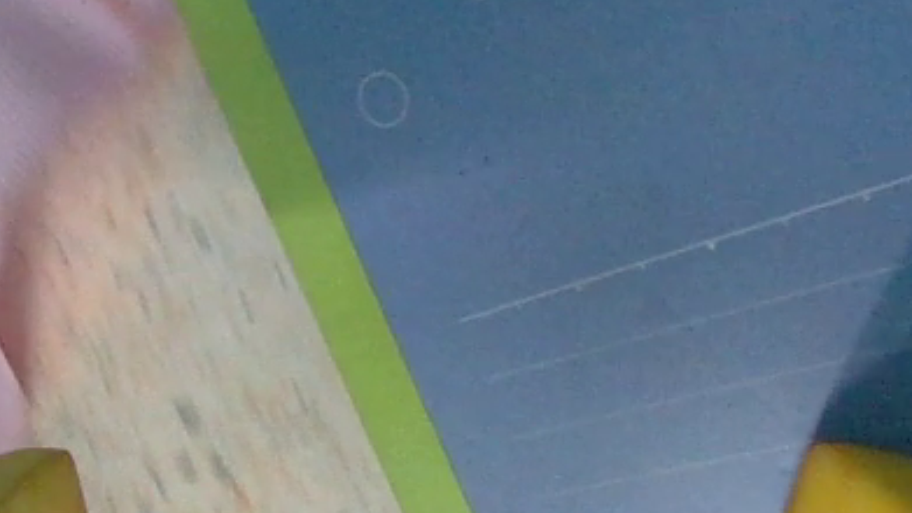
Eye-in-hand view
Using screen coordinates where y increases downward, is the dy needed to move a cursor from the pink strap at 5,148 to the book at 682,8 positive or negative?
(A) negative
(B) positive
A
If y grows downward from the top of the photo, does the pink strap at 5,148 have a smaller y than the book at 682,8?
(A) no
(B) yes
A
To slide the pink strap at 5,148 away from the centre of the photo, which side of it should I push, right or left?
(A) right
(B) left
A
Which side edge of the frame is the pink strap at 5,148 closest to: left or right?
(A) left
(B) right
A
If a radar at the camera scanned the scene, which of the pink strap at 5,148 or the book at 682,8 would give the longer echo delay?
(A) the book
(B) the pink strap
B
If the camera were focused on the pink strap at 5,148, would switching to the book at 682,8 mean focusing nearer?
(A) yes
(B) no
A
